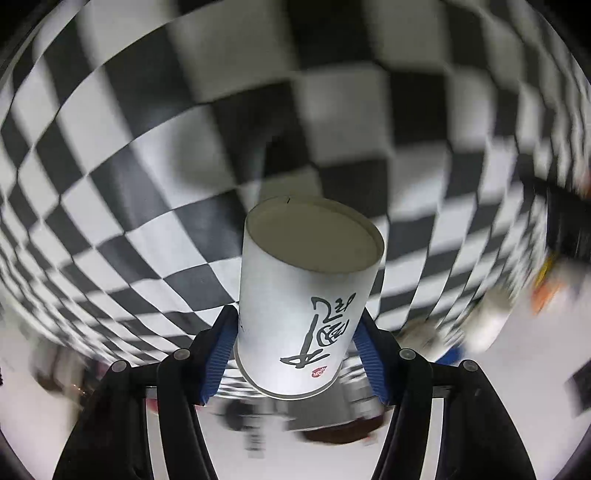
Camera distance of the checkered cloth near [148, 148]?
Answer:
Roughly 7.1 centimetres.
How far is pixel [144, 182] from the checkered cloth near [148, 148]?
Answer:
Roughly 1.7 centimetres.
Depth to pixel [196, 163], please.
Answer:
Roughly 8.1 centimetres.
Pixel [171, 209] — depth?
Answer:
Roughly 9.4 centimetres.
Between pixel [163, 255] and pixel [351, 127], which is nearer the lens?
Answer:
Pixel [351, 127].
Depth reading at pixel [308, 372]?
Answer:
Roughly 9.4 centimetres.
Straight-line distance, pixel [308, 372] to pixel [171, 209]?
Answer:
Roughly 9.8 centimetres.
